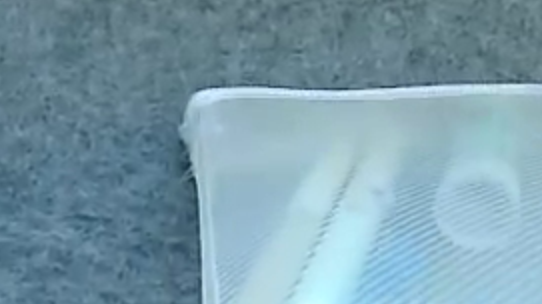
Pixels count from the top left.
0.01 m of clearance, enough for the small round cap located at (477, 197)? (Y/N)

N

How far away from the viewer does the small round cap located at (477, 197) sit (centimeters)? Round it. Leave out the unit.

27

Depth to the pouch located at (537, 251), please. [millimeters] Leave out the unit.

259

